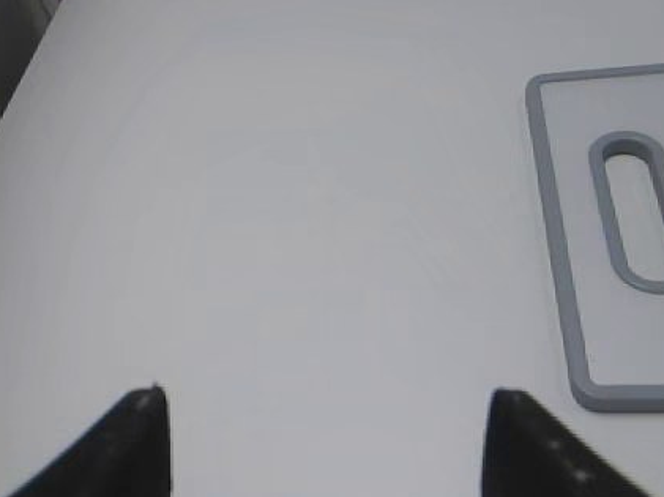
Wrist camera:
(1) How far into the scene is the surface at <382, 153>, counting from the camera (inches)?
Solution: 18.8
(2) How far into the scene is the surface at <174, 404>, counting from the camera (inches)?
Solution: 15.3
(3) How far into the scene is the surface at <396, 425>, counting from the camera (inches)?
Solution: 14.3
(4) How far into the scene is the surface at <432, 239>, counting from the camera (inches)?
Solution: 16.9
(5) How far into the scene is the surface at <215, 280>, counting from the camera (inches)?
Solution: 17.1
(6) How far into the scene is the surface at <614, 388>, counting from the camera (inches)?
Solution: 13.9
